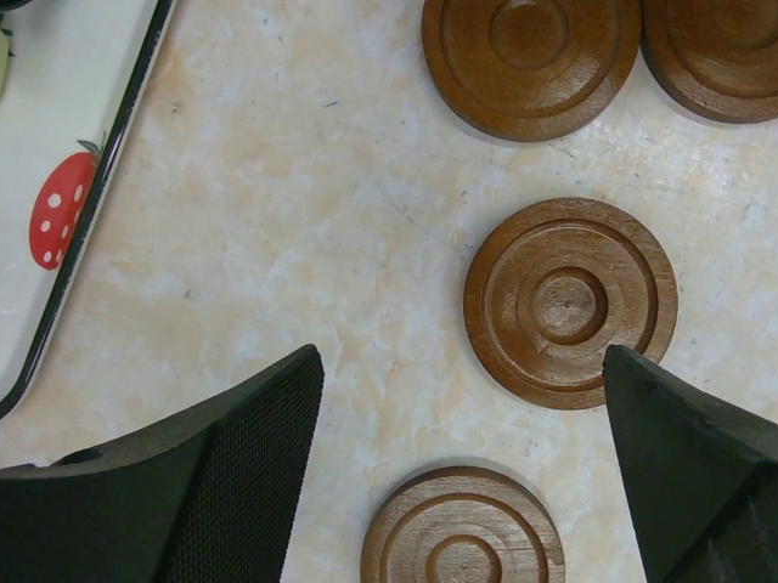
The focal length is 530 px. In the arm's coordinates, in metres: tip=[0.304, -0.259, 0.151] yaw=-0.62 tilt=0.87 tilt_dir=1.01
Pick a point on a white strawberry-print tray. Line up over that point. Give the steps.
White strawberry-print tray: pixel (29, 151)
Spot straight below the gripper: (479, 327)
Error right in the image ~ -0.243 m
Error up in the image ~ 0.094 m
Image right, in the arm's axes = (cos(yaw), sin(yaw)) = (cos(-0.62), sin(-0.62)) = (0.814, -0.581)
Image up, in the arm's axes = (-sin(yaw), cos(yaw)) = (0.581, 0.814)
Move = error right * image right + error up * image up = -0.243 * (0.814, -0.581) + 0.094 * (0.581, 0.814) = (-0.143, 0.218) m
Goal = tip + move = (0.304, -0.259) + (-0.143, 0.218) = (0.161, -0.041) m
Length of the move = sqrt((-0.143)**2 + 0.218**2) = 0.261 m
Already lined up (within 0.02 m)? 0.261 >= 0.02, so no
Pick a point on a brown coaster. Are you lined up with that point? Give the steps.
Brown coaster: pixel (530, 60)
Spot straight below the gripper: (479, 327)
Error right in the image ~ 0.026 m
Error up in the image ~ 0.137 m
Image right, in the arm's axes = (cos(yaw), sin(yaw)) = (cos(-0.62), sin(-0.62)) = (0.814, -0.581)
Image up, in the arm's axes = (-sin(yaw), cos(yaw)) = (0.581, 0.814)
Move = error right * image right + error up * image up = 0.026 * (0.814, -0.581) + 0.137 * (0.581, 0.814) = (0.101, 0.096) m
Goal = tip + move = (0.304, -0.259) + (0.101, 0.096) = (0.405, -0.163) m
Length of the move = sqrt(0.101**2 + 0.096**2) = 0.139 m
Lined up (within 0.02 m)? 0.139 >= 0.02, so no
